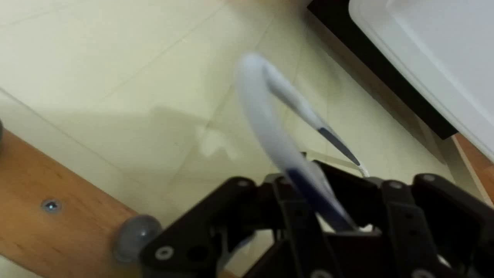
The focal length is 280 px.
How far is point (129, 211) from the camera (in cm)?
15.8
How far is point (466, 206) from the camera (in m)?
0.104
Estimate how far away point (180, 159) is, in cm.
25.5
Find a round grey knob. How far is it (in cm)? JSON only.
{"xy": [141, 229], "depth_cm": 12.8}
